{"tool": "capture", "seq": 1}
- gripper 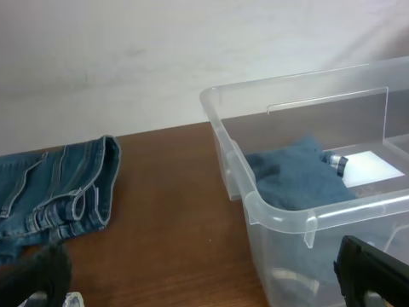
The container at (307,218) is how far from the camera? About 13.4 centimeters
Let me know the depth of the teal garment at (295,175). About 32.3 centimeters
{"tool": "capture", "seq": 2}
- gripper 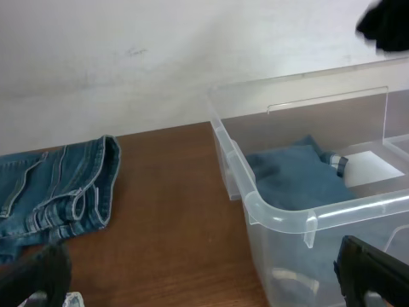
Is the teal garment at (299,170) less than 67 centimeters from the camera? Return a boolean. True
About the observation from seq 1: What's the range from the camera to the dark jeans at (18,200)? About 37.2 centimeters
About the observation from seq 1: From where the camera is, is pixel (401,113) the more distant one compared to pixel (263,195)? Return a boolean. True
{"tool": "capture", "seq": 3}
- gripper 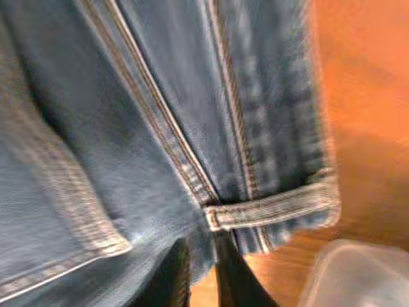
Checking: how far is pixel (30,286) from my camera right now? About 16.3 centimeters
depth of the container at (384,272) About 21.7 centimeters
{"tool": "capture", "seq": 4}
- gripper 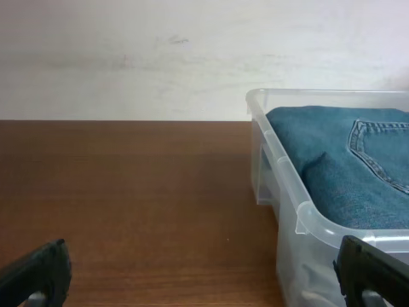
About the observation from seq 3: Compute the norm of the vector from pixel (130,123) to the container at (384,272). About 22.5 centimeters
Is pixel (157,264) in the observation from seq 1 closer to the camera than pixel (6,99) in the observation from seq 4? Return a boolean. True
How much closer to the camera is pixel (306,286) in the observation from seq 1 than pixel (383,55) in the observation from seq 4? 36.3 centimeters
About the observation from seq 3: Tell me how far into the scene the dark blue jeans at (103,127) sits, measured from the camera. About 15.5 centimeters
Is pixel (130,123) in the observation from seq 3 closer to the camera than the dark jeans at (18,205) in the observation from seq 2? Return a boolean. True
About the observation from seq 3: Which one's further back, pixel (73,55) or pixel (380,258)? Pixel (380,258)
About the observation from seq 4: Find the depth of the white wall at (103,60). About 56.6 centimeters
